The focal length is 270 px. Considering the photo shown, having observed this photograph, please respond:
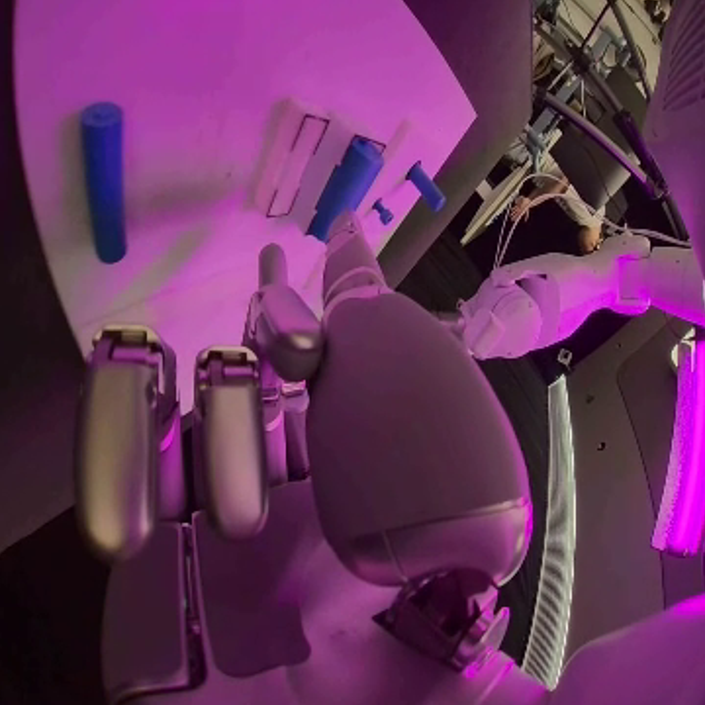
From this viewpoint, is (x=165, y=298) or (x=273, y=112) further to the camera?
(x=165, y=298)

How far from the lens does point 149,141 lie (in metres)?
0.066

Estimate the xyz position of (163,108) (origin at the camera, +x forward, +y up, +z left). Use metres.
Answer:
(0.061, 0.069, 0.066)

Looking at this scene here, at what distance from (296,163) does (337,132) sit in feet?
0.085

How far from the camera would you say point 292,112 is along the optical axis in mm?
100

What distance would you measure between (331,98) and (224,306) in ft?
0.487

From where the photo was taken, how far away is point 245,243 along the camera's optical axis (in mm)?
159

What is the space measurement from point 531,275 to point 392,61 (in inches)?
13.13

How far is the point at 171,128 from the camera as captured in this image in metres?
0.069

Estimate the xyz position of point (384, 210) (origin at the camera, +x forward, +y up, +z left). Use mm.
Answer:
(236, 108, -32)

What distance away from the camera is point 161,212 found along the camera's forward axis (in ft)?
0.305

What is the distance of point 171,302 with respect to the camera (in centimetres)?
14.3

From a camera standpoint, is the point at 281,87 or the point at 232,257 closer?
the point at 281,87

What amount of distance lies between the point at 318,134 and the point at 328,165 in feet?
0.070

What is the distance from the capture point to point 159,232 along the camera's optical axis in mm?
100

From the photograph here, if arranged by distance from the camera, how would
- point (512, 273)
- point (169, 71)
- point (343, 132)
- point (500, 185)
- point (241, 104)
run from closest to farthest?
point (169, 71), point (241, 104), point (343, 132), point (512, 273), point (500, 185)

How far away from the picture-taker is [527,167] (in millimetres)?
1217

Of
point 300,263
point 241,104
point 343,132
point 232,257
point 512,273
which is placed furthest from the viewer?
point 512,273

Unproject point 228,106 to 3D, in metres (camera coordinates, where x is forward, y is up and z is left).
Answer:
(0.080, 0.080, 0.050)

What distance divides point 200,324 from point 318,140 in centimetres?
14.4

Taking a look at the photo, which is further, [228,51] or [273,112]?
[273,112]

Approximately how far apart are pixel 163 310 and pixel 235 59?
5.05 inches

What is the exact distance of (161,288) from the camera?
12.7 cm
